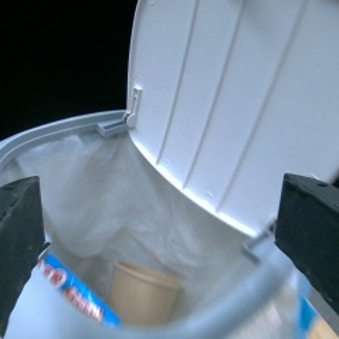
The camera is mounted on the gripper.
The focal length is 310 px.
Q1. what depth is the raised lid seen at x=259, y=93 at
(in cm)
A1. approx. 18.3 centimetres

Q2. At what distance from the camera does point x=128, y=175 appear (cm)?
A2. approx. 29.0 centimetres

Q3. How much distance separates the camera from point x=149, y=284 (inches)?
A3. approx. 12.1 inches

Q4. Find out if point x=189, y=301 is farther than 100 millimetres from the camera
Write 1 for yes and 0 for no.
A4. 1

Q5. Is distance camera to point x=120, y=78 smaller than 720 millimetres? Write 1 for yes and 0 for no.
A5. 0

